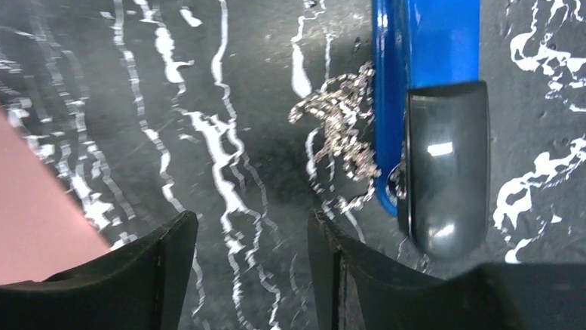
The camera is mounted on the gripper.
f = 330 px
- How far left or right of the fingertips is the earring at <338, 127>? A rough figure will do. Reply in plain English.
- The lateral shift required before the jaws line up with the earring at <338, 127> is 5 centimeters right.
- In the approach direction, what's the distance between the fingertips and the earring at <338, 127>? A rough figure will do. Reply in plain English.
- In the pointing direction, the distance still to close between the jaws and the earring at <338, 127> is 5 centimeters.
